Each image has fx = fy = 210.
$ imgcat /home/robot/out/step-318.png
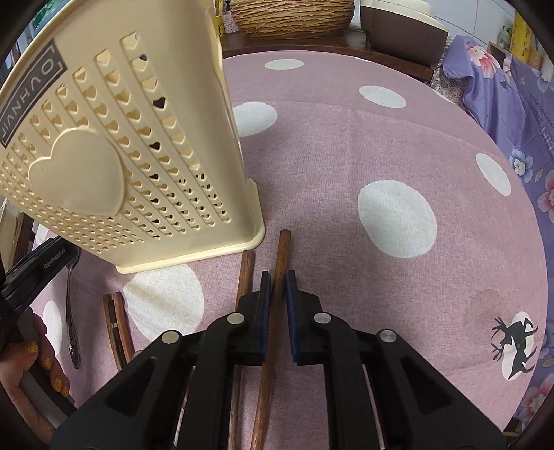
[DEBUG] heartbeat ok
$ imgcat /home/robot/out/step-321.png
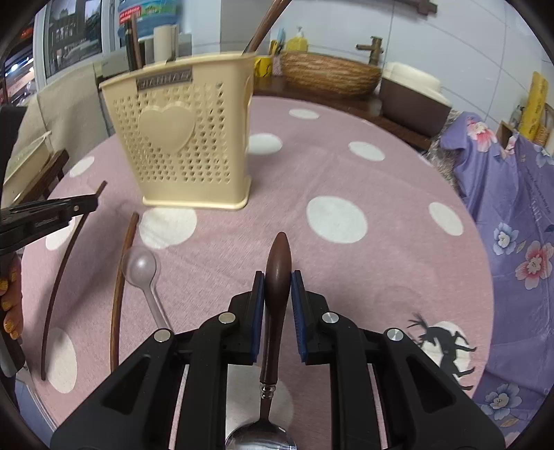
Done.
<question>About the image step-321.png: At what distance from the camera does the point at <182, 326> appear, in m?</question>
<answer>0.139 m.</answer>
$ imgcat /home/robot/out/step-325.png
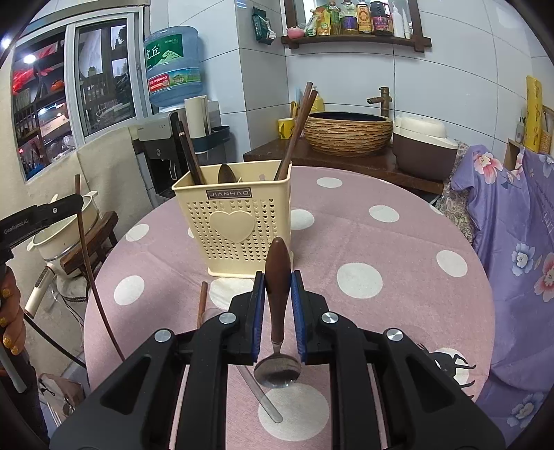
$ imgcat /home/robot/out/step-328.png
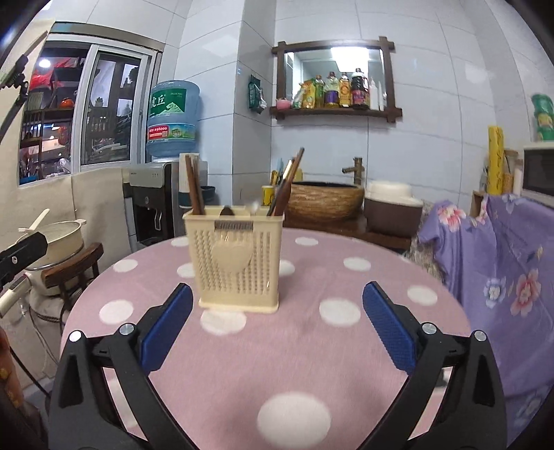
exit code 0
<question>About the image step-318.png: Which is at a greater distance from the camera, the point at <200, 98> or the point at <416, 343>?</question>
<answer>The point at <416, 343>.</answer>
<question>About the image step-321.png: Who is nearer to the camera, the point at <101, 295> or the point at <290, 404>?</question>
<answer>The point at <290, 404>.</answer>
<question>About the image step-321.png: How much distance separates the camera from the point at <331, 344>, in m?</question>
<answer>0.066 m.</answer>
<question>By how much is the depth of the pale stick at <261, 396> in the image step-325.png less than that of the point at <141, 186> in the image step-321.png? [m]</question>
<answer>0.039 m.</answer>
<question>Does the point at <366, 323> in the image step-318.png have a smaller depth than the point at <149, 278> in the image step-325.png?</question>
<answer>Yep.</answer>
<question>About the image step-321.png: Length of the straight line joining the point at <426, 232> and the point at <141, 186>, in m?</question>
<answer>0.350 m.</answer>
